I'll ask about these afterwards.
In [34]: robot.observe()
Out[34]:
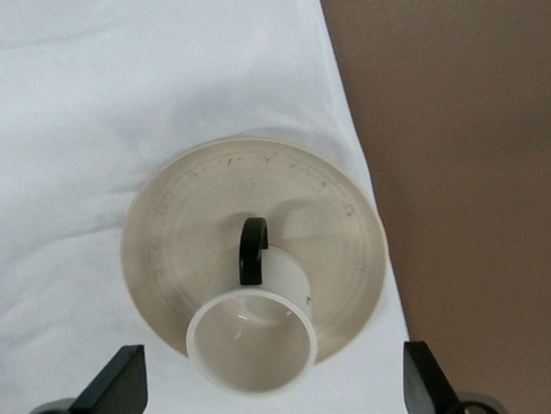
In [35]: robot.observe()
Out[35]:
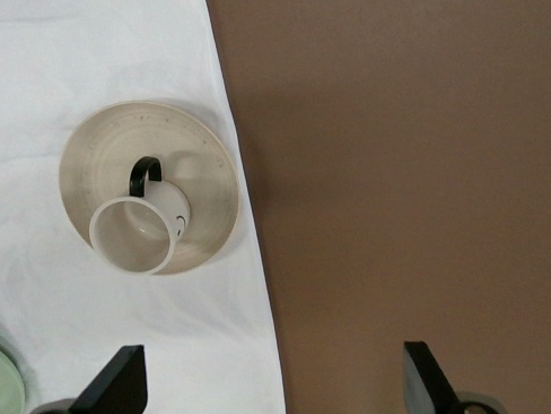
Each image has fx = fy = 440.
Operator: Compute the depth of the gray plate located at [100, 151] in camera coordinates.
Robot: 55.4 centimeters
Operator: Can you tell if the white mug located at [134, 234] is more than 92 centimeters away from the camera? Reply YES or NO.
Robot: NO
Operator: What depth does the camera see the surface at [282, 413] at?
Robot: 67.6 centimeters
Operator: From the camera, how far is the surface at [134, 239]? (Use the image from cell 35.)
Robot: 57.0 centimeters
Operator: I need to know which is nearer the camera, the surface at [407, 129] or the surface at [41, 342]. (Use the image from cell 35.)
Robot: the surface at [407, 129]
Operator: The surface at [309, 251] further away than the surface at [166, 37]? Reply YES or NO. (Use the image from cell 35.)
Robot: YES
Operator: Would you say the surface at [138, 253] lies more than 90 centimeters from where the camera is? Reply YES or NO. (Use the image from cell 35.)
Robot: NO
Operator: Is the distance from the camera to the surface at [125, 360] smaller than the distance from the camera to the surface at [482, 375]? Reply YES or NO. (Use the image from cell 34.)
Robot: YES
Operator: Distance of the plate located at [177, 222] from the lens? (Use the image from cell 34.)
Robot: 38.6 centimeters
